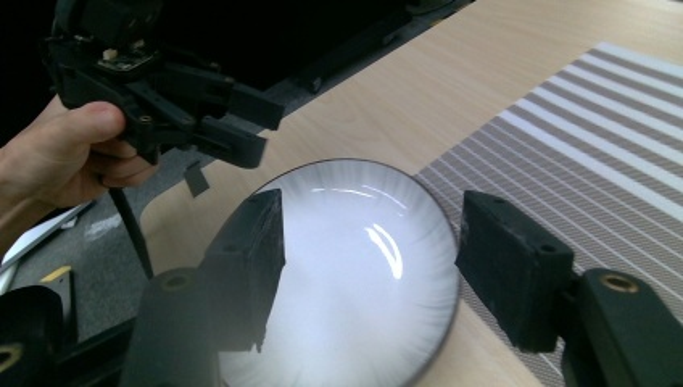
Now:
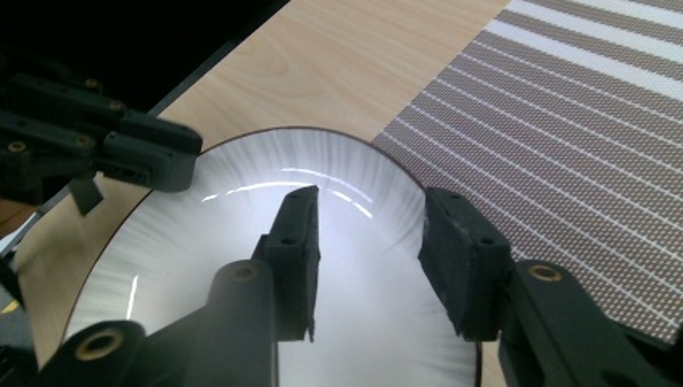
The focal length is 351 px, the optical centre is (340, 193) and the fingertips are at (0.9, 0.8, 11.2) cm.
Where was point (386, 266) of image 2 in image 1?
[403, 270]
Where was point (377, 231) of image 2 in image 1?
[406, 231]
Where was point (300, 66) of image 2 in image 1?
[364, 119]
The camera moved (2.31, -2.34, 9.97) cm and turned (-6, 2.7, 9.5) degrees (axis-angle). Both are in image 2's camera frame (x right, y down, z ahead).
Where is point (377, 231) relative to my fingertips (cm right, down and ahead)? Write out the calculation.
Same point in image 1: (406, 231)
Lens distortion: small
With the camera's turn undone = (406, 231) rotated by (6, -2.7, -9.5) degrees = (391, 184)
Shift in y = 184 − 231 = -47 px
Pixels from centre = 184 − 193 = -9 px
Depth = (focal length × move down − pixels from centre × move ahead) ÷ shift = (351 × (-2.34) − (-9) × 9.97) ÷ (-47) = (-821.34 − (-89.73)) ÷ (-47) = -731.61 ÷ (-47) = 15.6 cm
Right of the camera = (x − centre x) × depth ÷ focal length = (377 − 340) × 15.6 ÷ 351 = 1.6 cm
Down from the camera = (y − centre y) × depth ÷ focal length = (231 − 193) × 15.6 ÷ 351 = 1.7 cm
From the fingertips = (right, down, depth) − fingertips = (1.6, 1.7, 15.6) − (0.9, 0.8, 11.2) = (0.7, 0.9, 4.4) cm
If I closed now, would that point be between the fingertips? no
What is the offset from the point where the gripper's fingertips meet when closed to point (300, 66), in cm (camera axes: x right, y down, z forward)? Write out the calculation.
Same point in image 1: (364, 119)
Lens distortion: small
With the camera's turn undone = (364, 119) rotated by (6, -2.7, -9.5) degrees = (332, 78)
Shift in x = 332 − 300 = 32 px
Pixels from centre = 332 − 340 = -8 px
Depth = (focal length × move right − pixels from centre × move ahead) ÷ shift = (351 × 2.31 − (-8) × 9.97) ÷ 32 = (810.81 − (-79.76)) ÷ 32 = 890.57 ÷ 32 = 27.8 cm
Right of the camera = (x − centre x) × depth ÷ focal length = (300 − 340) × 27.8 ÷ 351 = -3.2 cm
Down from the camera = (y − centre y) × depth ÷ focal length = (66 − 193) × 27.8 ÷ 351 = -10.1 cm
From the fingertips = (right, down, depth) − fingertips = (-3.2, -10.1, 27.8) − (0.9, 0.8, 11.2) = (-4.1, -10.9, 16.6) cm
If I closed now, would that point be between the fingertips? no
